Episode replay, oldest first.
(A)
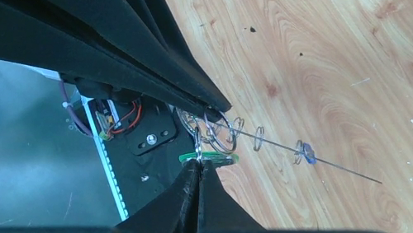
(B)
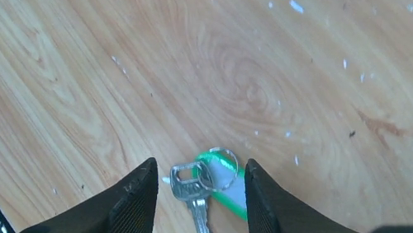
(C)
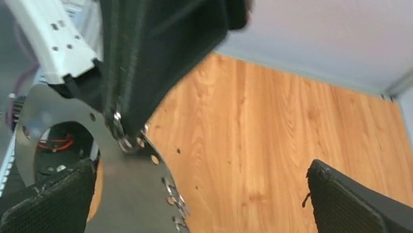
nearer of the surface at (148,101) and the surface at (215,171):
The surface at (148,101)
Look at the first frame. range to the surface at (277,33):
46 cm
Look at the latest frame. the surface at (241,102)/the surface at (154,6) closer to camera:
The surface at (154,6)
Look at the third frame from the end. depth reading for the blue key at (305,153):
42 cm
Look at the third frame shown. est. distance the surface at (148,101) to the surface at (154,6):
3 cm
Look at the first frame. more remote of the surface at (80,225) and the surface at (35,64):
The surface at (80,225)
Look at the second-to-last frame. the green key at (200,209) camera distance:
19 cm
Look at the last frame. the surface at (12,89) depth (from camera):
59 cm
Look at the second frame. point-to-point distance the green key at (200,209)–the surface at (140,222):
8 cm
